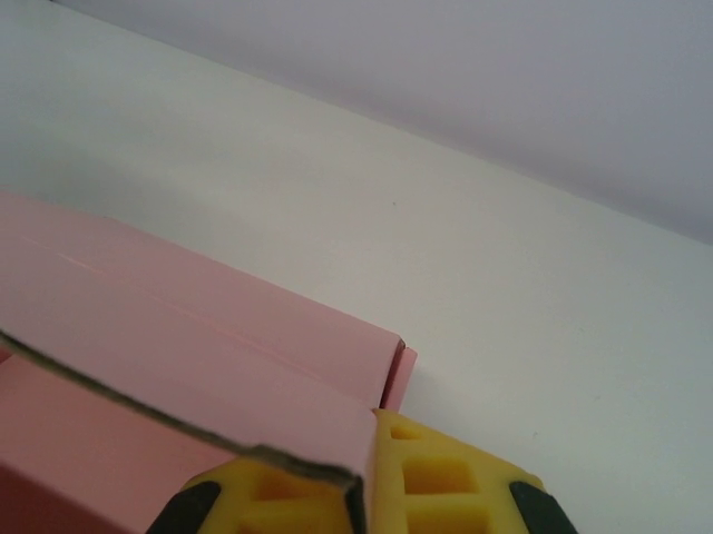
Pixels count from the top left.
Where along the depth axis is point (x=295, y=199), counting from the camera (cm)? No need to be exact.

approximately 31 cm

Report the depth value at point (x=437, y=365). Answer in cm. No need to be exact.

approximately 22 cm

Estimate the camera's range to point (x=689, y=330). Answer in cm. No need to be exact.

approximately 29 cm

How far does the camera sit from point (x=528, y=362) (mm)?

approximately 234 mm

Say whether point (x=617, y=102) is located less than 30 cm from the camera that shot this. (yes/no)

no

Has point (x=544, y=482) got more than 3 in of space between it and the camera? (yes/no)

yes

